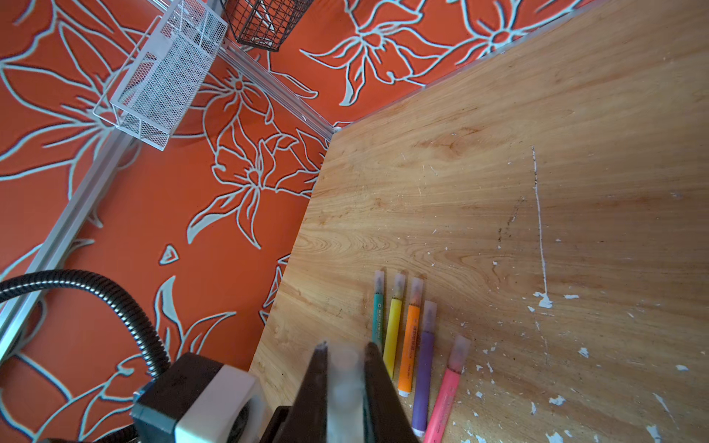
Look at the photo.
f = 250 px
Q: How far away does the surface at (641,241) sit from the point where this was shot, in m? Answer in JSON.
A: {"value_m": 0.210}
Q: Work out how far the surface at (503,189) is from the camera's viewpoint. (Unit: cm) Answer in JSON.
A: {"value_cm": 31.5}
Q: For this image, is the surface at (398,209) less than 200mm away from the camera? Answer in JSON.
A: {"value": false}
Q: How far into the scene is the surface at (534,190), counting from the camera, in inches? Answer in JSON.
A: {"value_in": 11.3}
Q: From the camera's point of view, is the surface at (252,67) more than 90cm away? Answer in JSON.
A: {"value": false}
